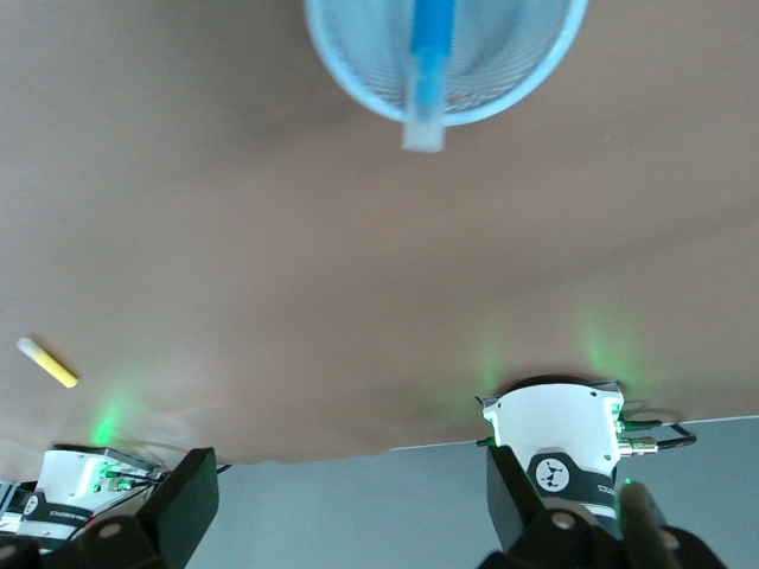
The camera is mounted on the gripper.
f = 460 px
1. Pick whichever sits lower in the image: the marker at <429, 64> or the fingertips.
the fingertips
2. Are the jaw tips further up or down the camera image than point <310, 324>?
down
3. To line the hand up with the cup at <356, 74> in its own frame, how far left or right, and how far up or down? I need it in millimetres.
right 1 mm / up 139 mm
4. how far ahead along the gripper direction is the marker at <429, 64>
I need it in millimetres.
28 mm
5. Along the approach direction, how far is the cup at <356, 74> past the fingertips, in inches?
1.2 in
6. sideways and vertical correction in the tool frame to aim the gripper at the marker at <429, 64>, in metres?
right 0.029 m / up 0.143 m
